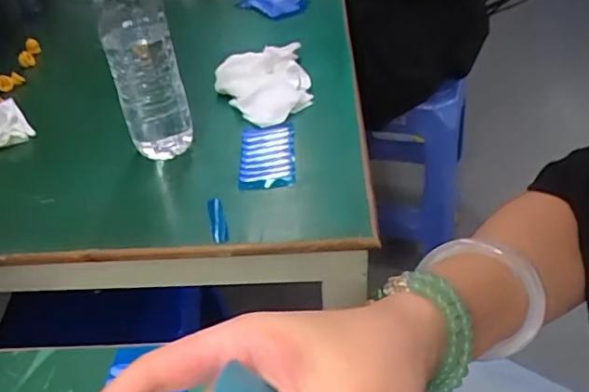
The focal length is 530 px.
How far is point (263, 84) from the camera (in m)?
0.61
